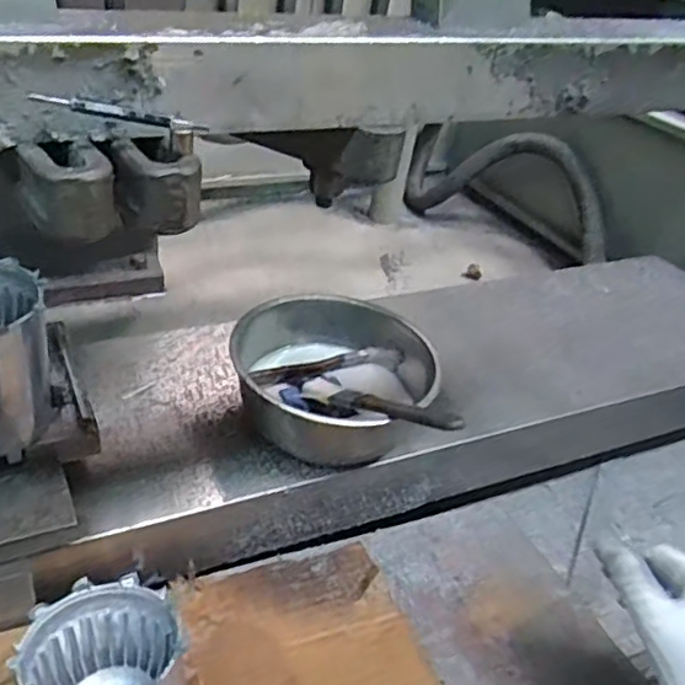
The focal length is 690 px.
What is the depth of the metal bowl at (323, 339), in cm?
65.2
